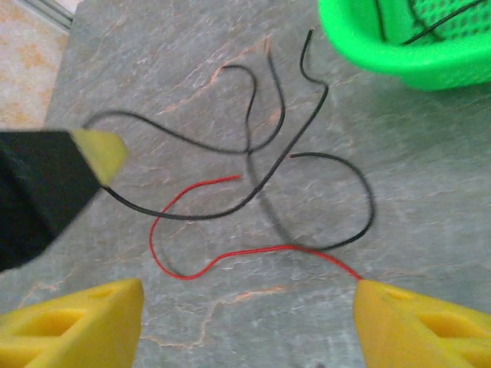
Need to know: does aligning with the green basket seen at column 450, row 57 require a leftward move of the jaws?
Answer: no
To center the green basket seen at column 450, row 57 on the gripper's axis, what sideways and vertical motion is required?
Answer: 9.8 cm right; 6.3 cm up
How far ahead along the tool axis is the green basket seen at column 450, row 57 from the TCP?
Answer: 8.8 cm
